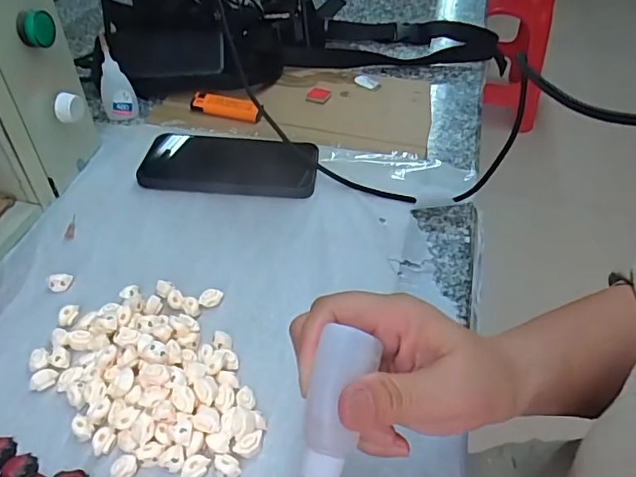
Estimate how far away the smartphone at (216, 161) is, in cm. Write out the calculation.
Opposite edges: (142, 161), (316, 174)
True span parallel to the image plane ≈ 16.8 cm
Apparent span = √((316 − 142)² + (174 − 161)²) = 174 px
Focal length ≈ 510 px
Depth = focal length × true span / apparent span = 510 × 16.8 / 174 = 49.2 cm
